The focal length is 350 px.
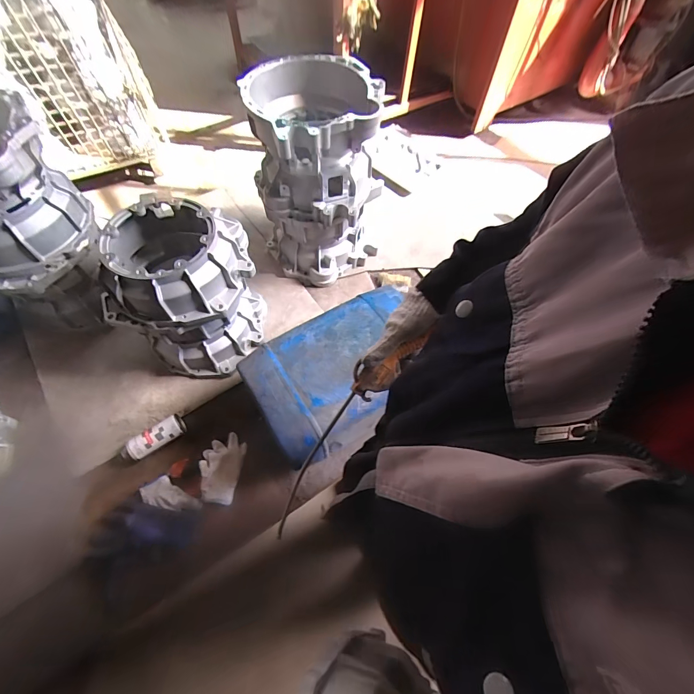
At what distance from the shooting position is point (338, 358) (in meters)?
0.811

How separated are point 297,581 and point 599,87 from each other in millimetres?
2625

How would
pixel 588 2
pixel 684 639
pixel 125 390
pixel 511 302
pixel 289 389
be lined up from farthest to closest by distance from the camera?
1. pixel 588 2
2. pixel 125 390
3. pixel 289 389
4. pixel 511 302
5. pixel 684 639

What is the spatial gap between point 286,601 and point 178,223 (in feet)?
3.743

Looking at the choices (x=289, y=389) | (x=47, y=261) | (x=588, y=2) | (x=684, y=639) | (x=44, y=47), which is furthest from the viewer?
(x=44, y=47)

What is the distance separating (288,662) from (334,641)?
14.0cm

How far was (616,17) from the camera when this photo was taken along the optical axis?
4.588 feet

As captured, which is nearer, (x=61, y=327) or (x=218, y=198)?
(x=61, y=327)

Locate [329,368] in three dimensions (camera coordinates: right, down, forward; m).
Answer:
(-0.040, 0.050, 0.799)

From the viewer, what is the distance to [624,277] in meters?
0.172

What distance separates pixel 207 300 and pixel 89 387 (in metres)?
0.528

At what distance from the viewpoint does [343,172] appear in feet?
3.090

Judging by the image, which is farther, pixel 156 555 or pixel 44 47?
pixel 44 47

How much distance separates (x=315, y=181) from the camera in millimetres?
933

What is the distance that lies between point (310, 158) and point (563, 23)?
1.543 metres

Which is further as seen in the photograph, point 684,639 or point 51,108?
point 51,108

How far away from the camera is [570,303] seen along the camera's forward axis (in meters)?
0.193

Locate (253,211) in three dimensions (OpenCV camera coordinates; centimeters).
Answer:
(-41.1, -59.5, 152.8)

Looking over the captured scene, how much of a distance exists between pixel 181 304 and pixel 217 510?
0.508 m

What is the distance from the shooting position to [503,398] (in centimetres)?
20.1

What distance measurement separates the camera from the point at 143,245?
91.0 cm

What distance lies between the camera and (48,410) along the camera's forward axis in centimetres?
95.9

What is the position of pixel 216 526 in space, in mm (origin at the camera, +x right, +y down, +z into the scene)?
(-318, 440, 853)
